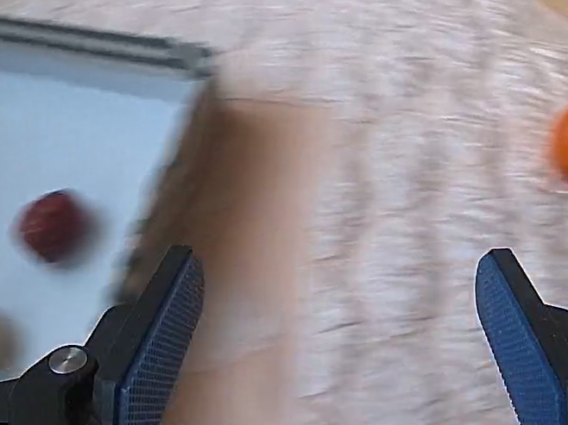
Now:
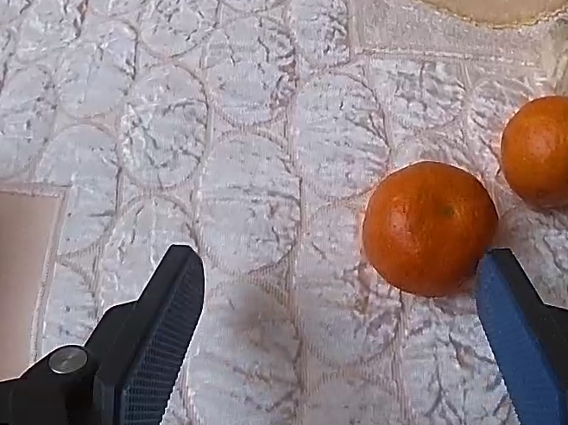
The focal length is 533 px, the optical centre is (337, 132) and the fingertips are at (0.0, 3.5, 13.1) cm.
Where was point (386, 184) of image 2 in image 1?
[564, 111]
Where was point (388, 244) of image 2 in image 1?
out of view
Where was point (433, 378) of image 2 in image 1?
out of view
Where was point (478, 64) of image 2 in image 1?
out of view
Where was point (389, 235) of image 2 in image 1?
out of view
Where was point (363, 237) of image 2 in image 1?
[548, 146]
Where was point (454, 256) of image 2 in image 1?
out of view
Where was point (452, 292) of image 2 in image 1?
out of view
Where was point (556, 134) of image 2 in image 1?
out of view
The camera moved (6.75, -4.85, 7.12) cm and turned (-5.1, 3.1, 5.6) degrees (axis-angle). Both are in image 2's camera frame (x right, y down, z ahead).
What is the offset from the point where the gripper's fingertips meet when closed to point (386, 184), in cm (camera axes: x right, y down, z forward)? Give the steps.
Same point in image 1: (564, 111)
Lens distortion: too large to triangulate
Estimated depth: about 13.1 cm
Right of the camera = (x - centre x) * depth / focal length = (386 - 337) * 13.1 / 533 = 1.2 cm
Down from the camera = (y - centre y) * depth / focal length = (184 - 132) * 13.1 / 533 = 1.3 cm
Offset = (right, down, depth) - fingertips = (1.2, 1.3, 13.1) - (0.0, 3.5, 13.1) = (1.2, -2.2, 0.0) cm
Would the fingertips close on that exact spot? no
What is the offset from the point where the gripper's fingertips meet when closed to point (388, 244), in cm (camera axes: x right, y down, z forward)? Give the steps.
Same point in image 1: out of view, so can't triangulate
Estimated depth: about 12.4 cm
Right of the camera = (x - centre x) * depth / focal length = (388 - 337) * 12.4 / 533 = 1.2 cm
Down from the camera = (y - centre y) * depth / focal length = (244 - 132) * 12.4 / 533 = 2.6 cm
Offset = (right, down, depth) - fingertips = (1.2, 2.6, 12.4) - (0.0, 3.5, 13.1) = (1.2, -0.9, -0.7) cm
Would the fingertips close on that exact spot? yes
